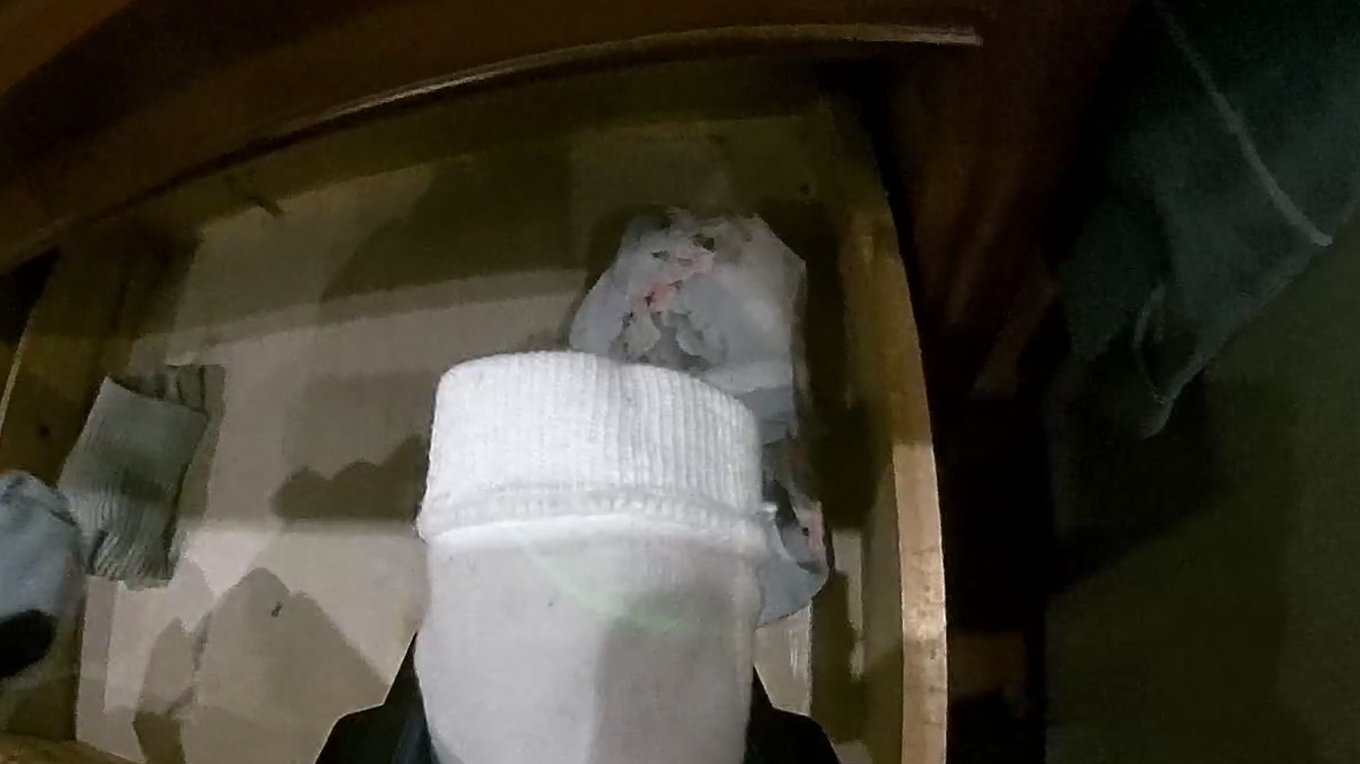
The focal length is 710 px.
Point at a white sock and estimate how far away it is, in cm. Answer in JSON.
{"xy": [588, 518], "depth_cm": 8.6}
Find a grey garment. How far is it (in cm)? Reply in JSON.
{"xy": [121, 477], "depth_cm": 25.5}
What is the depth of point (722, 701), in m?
0.089
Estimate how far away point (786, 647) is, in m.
0.203
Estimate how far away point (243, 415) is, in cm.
28.4
